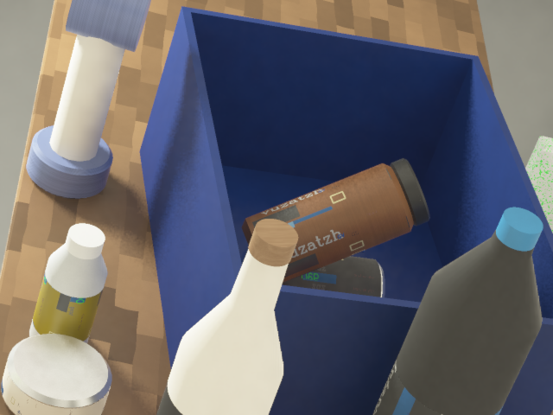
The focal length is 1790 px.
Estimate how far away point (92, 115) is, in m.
1.628
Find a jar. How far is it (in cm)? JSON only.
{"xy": [349, 215], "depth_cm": 150.0}
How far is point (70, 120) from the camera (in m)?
1.633
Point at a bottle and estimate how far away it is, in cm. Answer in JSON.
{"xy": [72, 285], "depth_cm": 144.5}
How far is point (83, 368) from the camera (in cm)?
143.5
